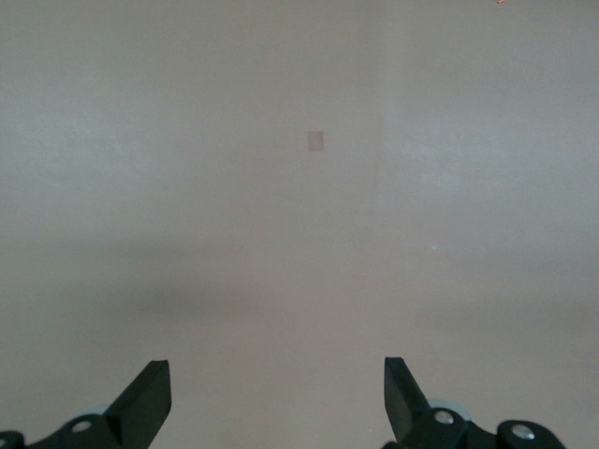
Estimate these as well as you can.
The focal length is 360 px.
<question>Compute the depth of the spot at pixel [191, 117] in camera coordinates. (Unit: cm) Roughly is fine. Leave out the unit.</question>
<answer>54</answer>
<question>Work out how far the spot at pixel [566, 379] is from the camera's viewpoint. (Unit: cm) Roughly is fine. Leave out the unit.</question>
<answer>59</answer>
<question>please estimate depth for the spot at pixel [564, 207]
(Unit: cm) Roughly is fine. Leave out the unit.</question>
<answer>56</answer>
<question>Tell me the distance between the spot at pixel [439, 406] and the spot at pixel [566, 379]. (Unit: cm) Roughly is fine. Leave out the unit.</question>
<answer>22</answer>
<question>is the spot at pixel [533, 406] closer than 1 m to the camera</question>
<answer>Yes</answer>
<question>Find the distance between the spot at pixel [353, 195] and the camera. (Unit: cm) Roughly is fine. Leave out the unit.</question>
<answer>55</answer>
